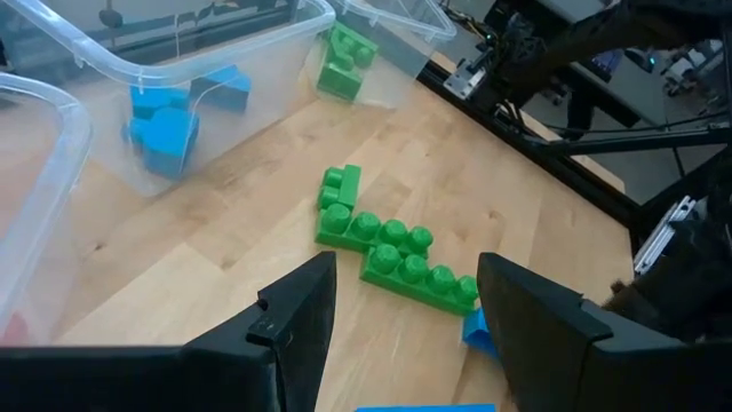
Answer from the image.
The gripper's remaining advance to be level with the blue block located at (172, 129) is 21.6 cm.
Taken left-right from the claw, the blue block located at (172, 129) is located 17.5 cm left.
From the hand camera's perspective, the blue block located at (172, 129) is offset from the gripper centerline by 1.3 cm up.
